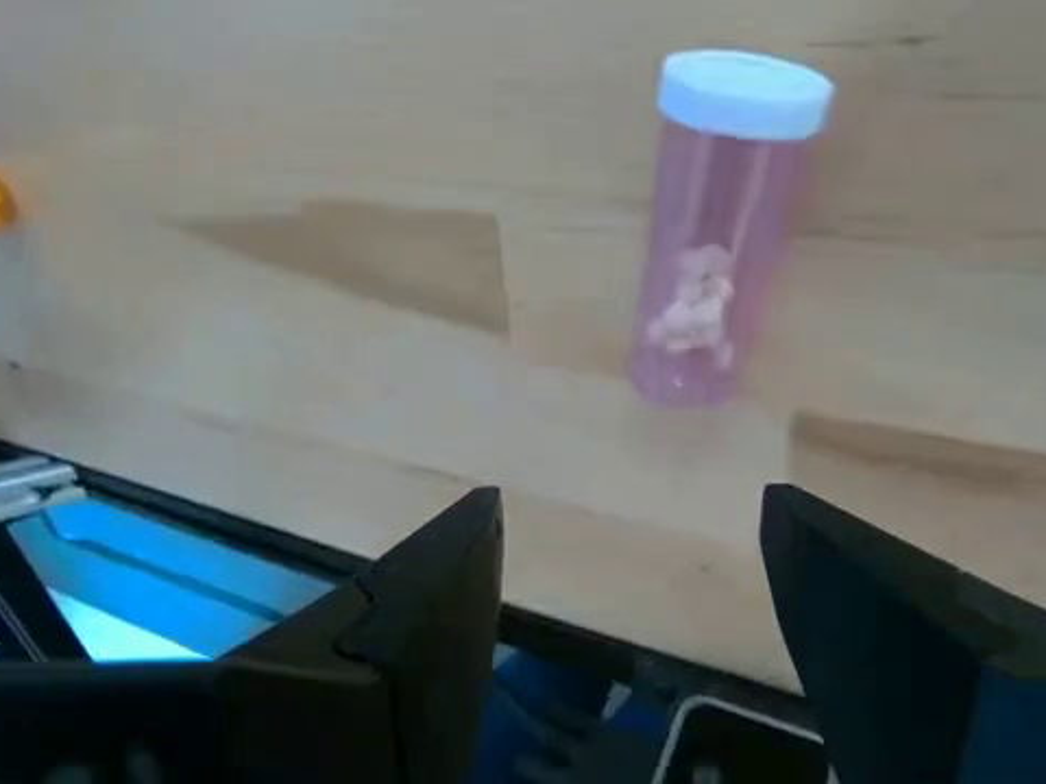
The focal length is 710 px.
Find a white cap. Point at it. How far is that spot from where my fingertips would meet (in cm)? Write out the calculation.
Where the fingertips would meet: pixel (644, 514), depth ≈ 10.9 cm
White cap: pixel (742, 92), depth ≈ 10.5 cm
Ahead = object depth − fingertip depth = 10.5 − 10.9 = -0.4 cm
Right of the fingertips ≈ 1.4 cm
Down from the fingertips ≈ -6.3 cm
Total distance = √(ahead² + right² + down²) = √((-0.4)² + 1.4² + (-6.3)²) = 6.5 cm
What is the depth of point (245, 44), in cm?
16.2
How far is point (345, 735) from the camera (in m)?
0.05
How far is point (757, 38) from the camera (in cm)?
11.8
